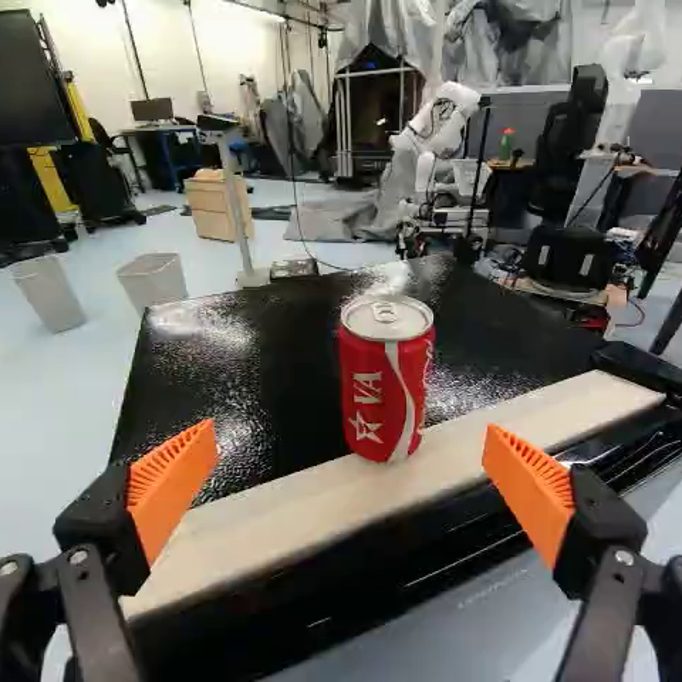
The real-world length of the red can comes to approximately 11.1 centimeters.
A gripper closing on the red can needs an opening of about 5.0 centimeters.
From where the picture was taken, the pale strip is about 20.6 centimeters away.
